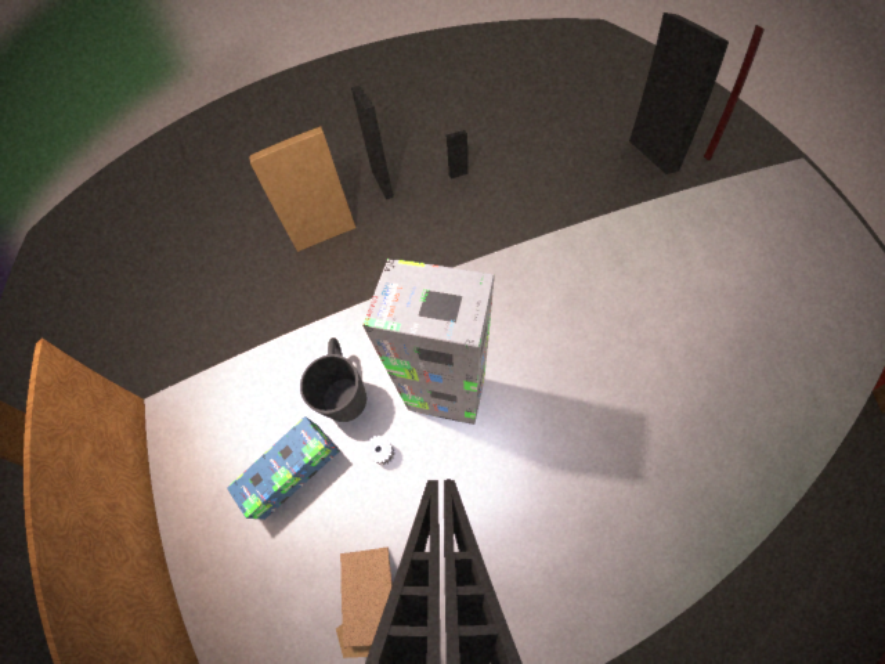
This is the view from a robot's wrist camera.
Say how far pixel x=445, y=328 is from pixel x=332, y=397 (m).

0.28

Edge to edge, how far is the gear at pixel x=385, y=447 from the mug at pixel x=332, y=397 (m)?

0.04

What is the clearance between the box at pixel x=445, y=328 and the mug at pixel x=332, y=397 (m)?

0.05

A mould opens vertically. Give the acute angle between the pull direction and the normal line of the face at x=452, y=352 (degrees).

90

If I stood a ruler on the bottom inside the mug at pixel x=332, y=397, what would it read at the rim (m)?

0.06

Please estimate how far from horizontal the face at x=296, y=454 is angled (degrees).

0

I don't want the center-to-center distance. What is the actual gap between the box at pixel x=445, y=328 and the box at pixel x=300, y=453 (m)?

0.10

